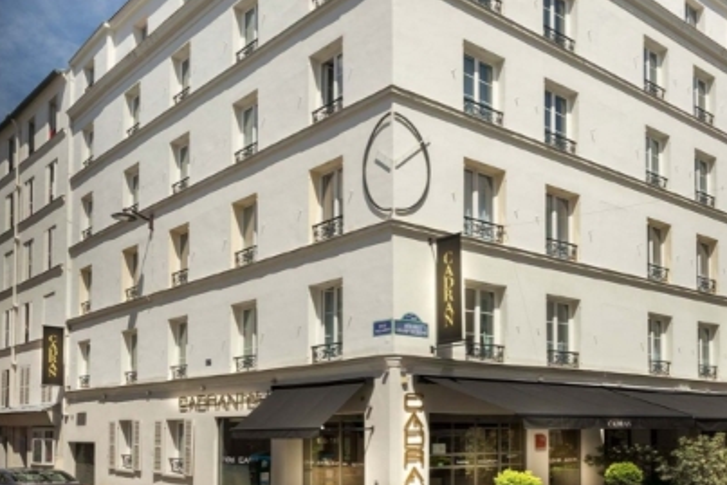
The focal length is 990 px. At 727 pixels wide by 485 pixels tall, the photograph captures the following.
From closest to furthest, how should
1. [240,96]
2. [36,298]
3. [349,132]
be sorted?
[349,132]
[240,96]
[36,298]

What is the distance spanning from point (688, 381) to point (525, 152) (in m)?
9.53

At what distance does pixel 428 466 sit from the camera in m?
20.7

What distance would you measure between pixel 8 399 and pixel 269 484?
24085 millimetres

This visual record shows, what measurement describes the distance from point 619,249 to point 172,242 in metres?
13.0

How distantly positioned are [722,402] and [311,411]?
12821 millimetres

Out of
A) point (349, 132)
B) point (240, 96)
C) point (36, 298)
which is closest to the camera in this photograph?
point (349, 132)

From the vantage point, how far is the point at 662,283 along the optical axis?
2767 centimetres

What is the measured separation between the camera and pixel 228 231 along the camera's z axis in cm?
2655

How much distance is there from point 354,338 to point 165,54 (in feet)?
45.8

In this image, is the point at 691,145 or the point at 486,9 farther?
the point at 691,145

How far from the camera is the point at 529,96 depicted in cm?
2411

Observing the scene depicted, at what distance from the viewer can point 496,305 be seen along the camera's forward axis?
74.6 feet

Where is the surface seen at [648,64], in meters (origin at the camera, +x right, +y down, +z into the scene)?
(8.47, -5.31, 28.96)

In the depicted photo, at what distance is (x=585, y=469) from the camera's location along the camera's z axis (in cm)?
2494

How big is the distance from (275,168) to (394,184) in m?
5.04

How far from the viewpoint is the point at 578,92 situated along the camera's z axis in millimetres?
25589

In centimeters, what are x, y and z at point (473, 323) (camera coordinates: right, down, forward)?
(245, 181, 2206)

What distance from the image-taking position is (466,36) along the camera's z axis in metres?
22.5

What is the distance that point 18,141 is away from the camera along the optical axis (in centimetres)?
4509

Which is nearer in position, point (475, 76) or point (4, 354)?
point (475, 76)

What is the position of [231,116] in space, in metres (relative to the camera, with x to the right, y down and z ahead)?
(-3.53, -3.40, 26.86)

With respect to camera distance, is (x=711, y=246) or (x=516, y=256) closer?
(x=516, y=256)
